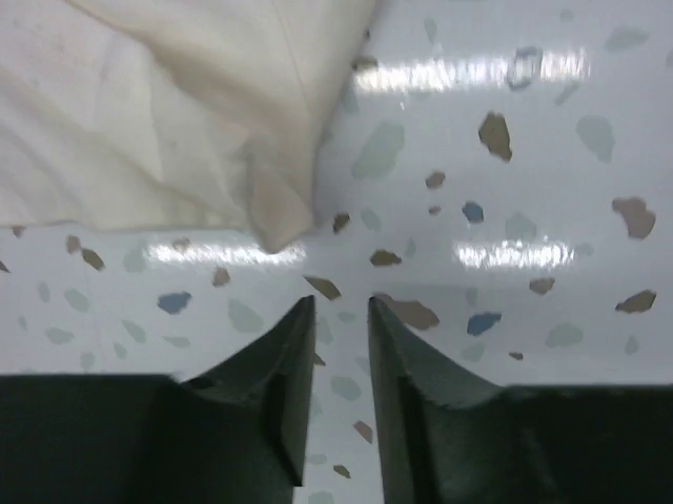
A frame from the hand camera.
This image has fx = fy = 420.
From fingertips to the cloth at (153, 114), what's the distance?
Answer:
Around 3.8 in to the cloth at (153, 114).
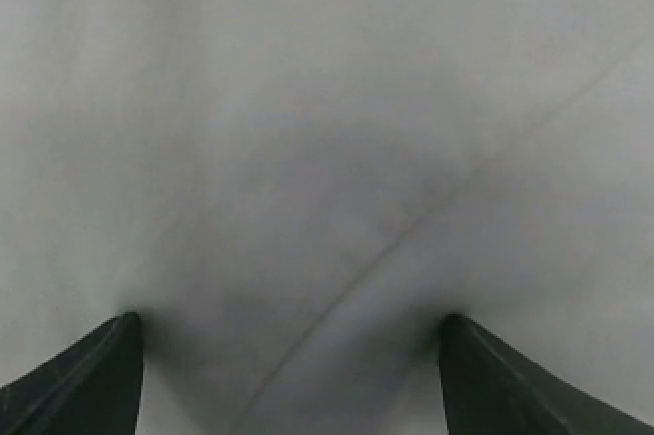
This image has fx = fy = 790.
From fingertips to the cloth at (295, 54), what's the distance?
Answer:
Around 2.0 in to the cloth at (295, 54).
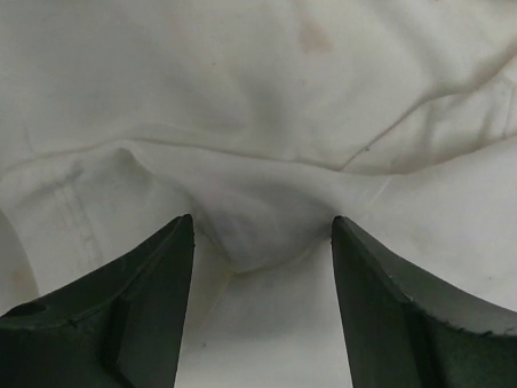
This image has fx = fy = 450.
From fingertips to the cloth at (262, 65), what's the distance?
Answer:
Around 2.1 in to the cloth at (262, 65).
